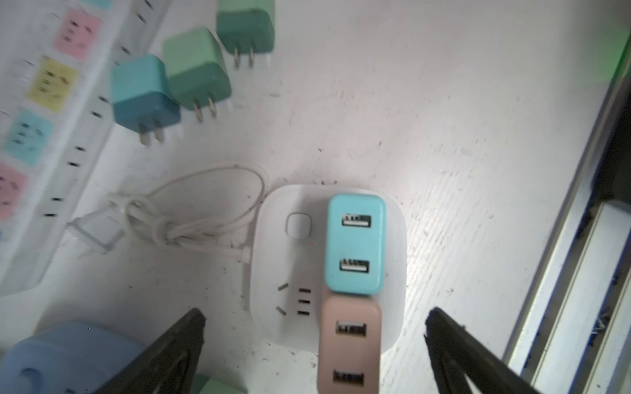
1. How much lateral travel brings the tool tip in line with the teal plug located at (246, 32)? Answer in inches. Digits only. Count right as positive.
-1.9
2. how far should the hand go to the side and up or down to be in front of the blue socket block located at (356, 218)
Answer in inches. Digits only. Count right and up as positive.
(0.8, 1.3)
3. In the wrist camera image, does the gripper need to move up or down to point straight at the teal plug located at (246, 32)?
up
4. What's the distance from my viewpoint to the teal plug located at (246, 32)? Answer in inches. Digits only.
6.6
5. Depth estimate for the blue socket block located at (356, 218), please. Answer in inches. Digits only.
4.0
